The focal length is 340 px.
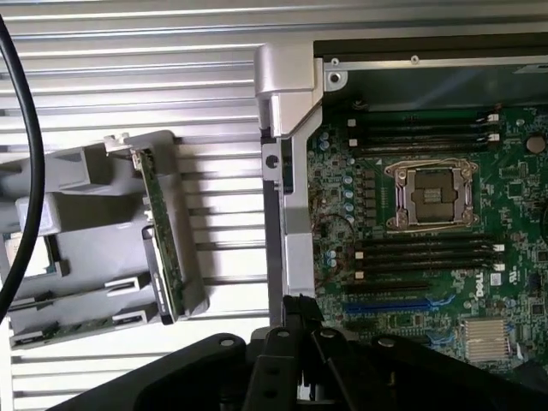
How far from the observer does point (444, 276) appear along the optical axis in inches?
14.32

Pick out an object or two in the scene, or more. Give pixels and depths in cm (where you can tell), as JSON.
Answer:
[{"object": "case wall", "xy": [277, 197]}, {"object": "ram", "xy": [162, 248], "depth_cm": 30.3}, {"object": "processor socket", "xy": [432, 195], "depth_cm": 35.9}]

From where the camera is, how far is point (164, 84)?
374 millimetres

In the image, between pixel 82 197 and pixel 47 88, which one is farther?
pixel 47 88

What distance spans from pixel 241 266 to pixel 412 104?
9.90 inches

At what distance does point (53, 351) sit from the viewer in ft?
1.255

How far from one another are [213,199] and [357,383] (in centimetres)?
31.6

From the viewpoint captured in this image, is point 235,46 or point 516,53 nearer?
point 516,53

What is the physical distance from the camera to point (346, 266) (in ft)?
1.188

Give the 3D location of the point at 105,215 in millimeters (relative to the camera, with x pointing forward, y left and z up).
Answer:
(312, 156, -6)

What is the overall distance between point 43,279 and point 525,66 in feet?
1.611

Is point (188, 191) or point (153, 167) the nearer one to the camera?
point (153, 167)

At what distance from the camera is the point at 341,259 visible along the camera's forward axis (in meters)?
0.362

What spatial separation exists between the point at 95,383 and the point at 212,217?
236 millimetres

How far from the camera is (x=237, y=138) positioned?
0.375m

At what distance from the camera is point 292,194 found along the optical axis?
22.5cm

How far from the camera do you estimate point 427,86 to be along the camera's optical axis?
0.279m

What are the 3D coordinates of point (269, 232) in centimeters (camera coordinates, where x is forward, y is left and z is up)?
(36.5, 0.5, -2.5)
